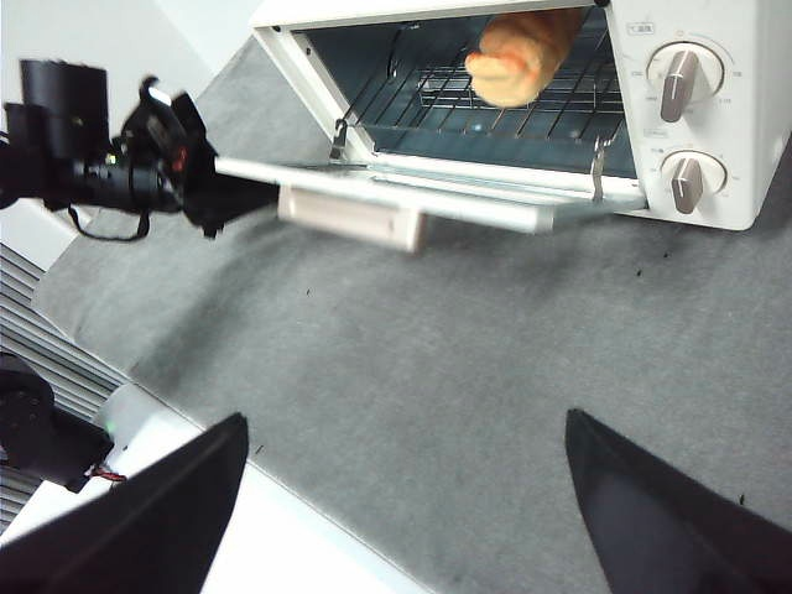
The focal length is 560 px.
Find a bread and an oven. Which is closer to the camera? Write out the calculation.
Bread: pixel (524, 46), depth: about 36.4 cm
Oven: pixel (661, 120), depth: about 32.0 cm
Compare the depths: 32.0 < 36.4
Closer to the camera: oven
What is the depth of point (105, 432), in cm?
55.3
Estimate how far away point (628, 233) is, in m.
0.429
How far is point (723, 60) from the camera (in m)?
0.270
